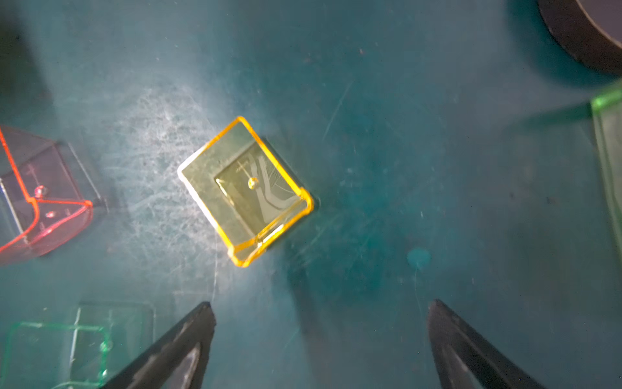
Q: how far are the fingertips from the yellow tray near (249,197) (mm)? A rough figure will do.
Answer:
81 mm
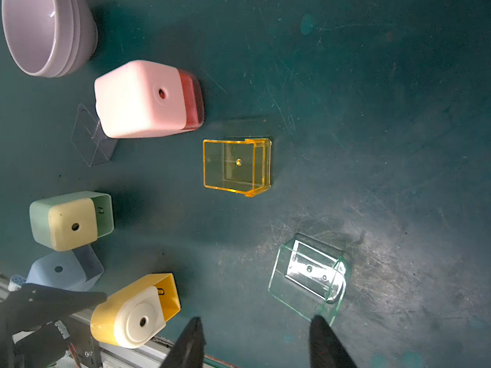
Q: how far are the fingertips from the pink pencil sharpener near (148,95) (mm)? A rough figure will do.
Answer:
194 mm
